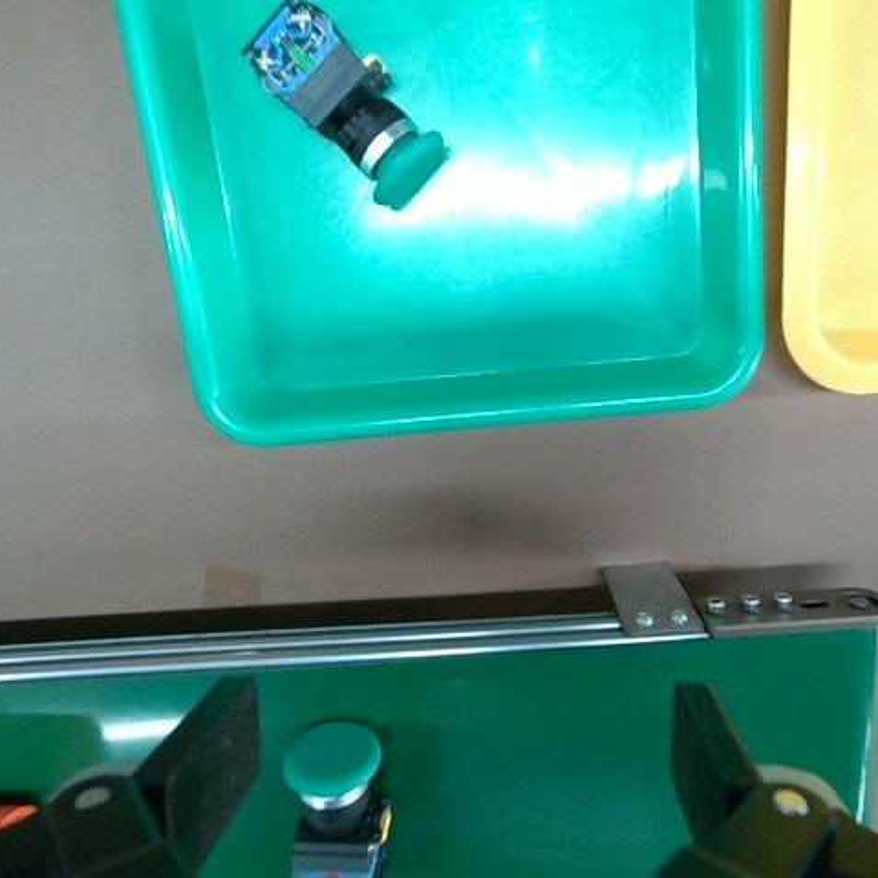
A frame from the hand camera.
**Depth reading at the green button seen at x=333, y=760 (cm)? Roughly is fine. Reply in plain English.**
The camera sees the green button seen at x=333, y=760 at a depth of 30 centimetres.

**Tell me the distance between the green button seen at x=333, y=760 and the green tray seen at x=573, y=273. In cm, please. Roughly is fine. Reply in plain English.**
The green tray seen at x=573, y=273 lies at a distance from the green button seen at x=333, y=760 of about 24 centimetres.

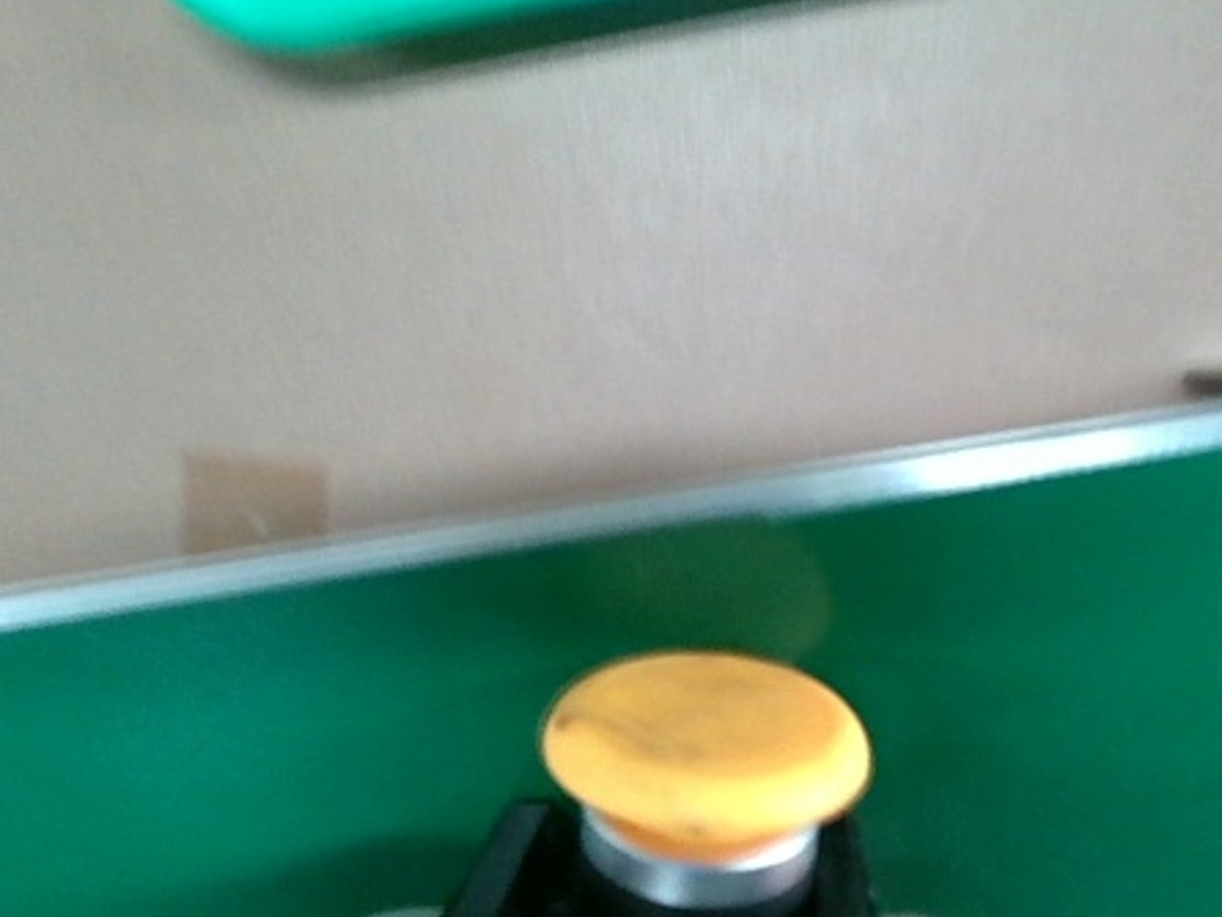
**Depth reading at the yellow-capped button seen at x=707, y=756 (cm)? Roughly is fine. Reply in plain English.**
The camera sees the yellow-capped button seen at x=707, y=756 at a depth of 12 centimetres.

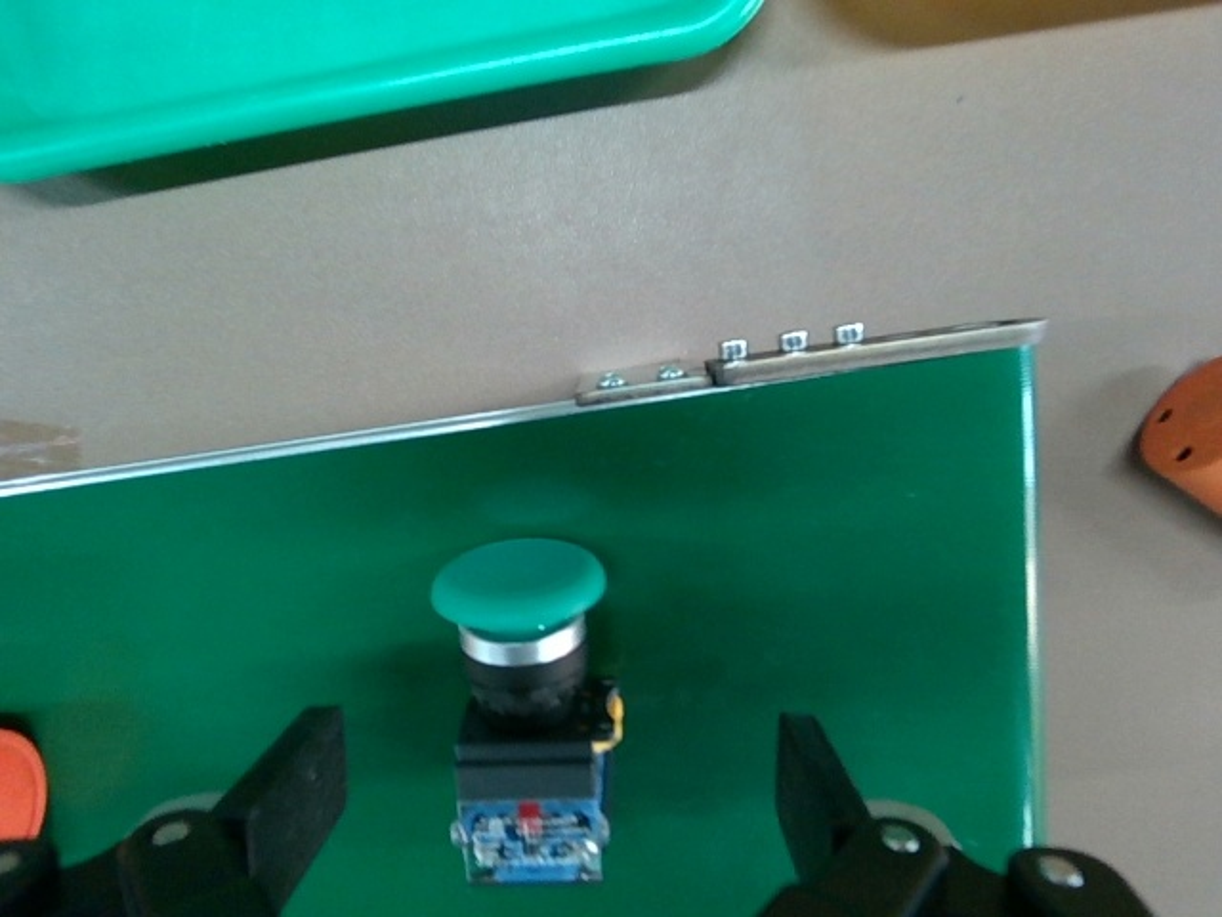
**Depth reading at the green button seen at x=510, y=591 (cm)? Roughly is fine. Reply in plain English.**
The camera sees the green button seen at x=510, y=591 at a depth of 18 centimetres.

